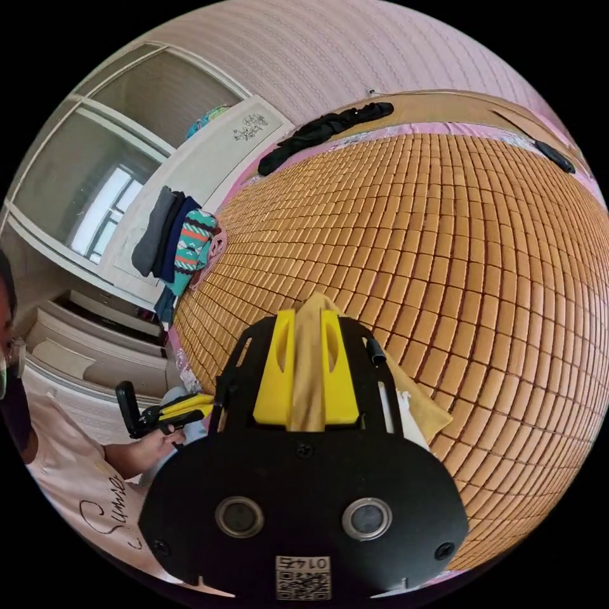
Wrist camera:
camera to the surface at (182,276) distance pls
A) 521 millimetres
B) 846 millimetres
A)
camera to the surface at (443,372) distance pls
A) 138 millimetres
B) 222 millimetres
A)
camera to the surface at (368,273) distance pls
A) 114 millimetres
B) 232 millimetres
B)
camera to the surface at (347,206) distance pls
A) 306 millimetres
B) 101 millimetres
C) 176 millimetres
A)
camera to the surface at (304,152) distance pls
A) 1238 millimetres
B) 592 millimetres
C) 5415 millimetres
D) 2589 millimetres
B)
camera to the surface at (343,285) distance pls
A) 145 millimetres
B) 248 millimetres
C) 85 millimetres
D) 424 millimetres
B)
